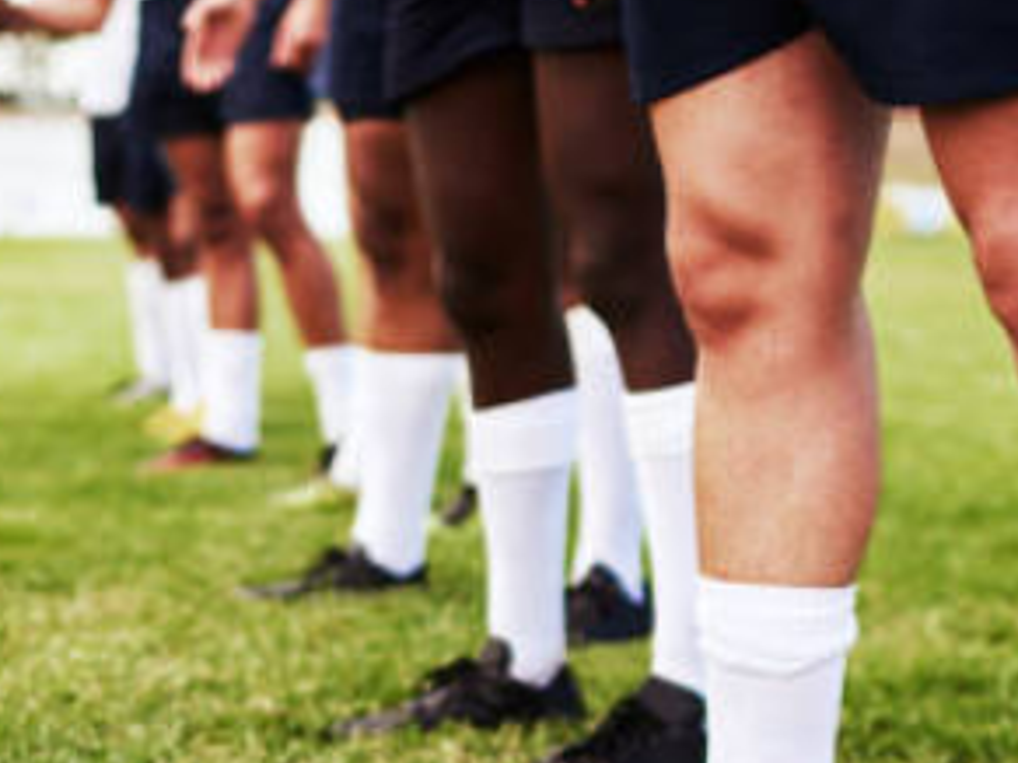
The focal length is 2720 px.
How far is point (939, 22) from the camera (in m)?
1.674
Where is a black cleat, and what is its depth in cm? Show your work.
Pixel: (474, 698)
Opposite edges: (334, 726), (575, 684)
Apparent size = √((575 − 334)² + (726 − 684)²) = 245 px
Actual size ≈ 24.6 cm
Depth = focal length × actual size / apparent size = 2720 × 24.6 / 245 = 273.1 cm
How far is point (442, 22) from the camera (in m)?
2.574
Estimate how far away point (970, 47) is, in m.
1.668
